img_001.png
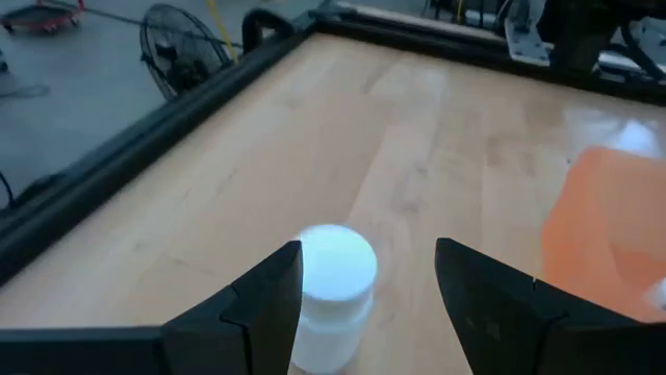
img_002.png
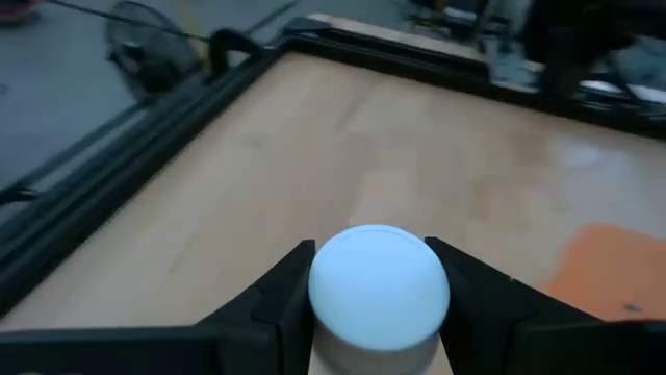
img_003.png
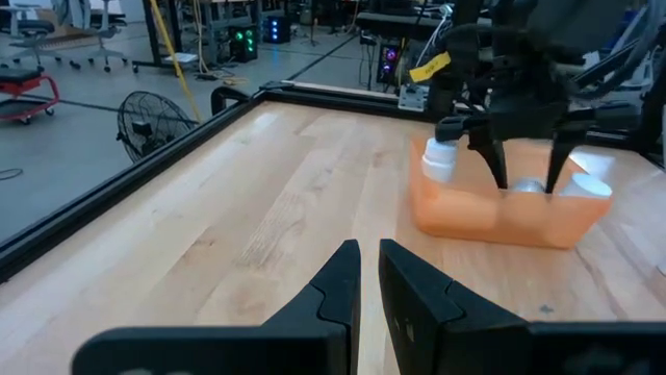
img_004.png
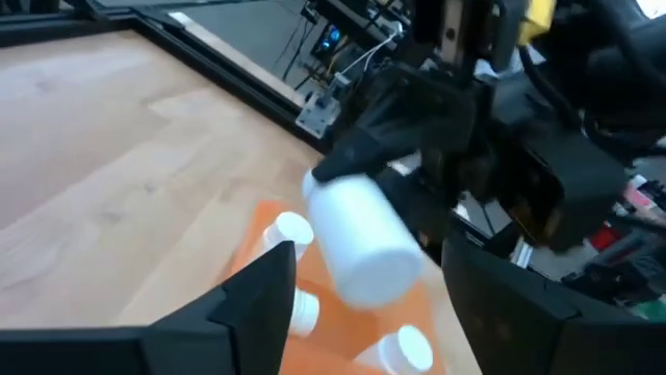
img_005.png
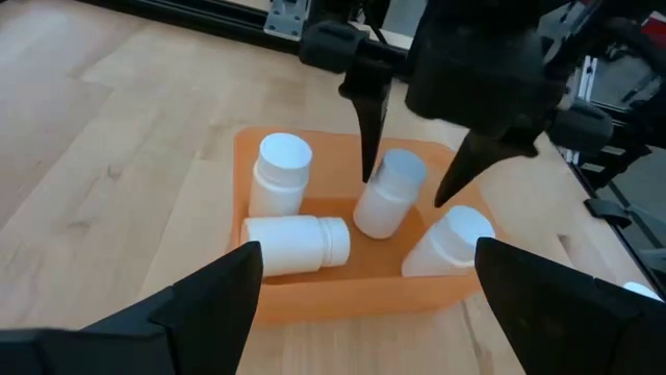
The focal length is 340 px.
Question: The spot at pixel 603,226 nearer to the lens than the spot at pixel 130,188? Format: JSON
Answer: {"value": false}

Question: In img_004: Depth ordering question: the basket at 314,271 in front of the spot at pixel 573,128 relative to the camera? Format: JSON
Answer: {"value": false}

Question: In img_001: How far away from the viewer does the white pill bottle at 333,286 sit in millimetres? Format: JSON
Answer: {"value_mm": 122}

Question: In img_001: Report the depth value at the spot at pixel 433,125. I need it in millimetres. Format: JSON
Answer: {"value_mm": 345}

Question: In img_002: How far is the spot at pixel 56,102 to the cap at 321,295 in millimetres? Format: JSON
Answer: {"value_mm": 2234}

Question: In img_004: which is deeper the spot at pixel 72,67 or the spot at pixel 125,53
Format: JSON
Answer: {"value": "spot at pixel 125,53"}

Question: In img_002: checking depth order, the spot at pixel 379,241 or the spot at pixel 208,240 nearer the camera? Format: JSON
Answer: {"value": "spot at pixel 379,241"}

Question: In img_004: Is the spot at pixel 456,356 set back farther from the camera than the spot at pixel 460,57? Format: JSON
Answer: {"value": true}

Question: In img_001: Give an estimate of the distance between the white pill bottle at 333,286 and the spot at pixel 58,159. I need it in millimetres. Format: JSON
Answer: {"value_mm": 1867}

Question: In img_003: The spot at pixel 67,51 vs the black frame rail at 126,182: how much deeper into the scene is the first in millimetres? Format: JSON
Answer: {"value_mm": 3419}

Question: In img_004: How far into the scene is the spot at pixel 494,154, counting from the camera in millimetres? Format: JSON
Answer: {"value_mm": 184}

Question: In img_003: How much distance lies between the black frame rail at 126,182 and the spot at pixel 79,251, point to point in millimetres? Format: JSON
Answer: {"value_mm": 104}

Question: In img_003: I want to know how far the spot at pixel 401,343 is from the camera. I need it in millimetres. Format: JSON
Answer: {"value_mm": 83}

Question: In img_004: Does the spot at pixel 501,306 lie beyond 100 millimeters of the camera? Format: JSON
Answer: {"value": false}

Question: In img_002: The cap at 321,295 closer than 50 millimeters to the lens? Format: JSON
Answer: {"value": false}

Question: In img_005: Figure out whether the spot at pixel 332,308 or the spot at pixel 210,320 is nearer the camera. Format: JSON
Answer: {"value": "spot at pixel 210,320"}

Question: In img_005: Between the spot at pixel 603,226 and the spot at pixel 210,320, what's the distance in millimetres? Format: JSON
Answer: {"value_mm": 466}

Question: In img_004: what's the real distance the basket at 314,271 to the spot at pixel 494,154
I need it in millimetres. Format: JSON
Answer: {"value_mm": 234}

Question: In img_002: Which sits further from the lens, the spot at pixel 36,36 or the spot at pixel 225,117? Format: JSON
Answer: {"value": "spot at pixel 36,36"}

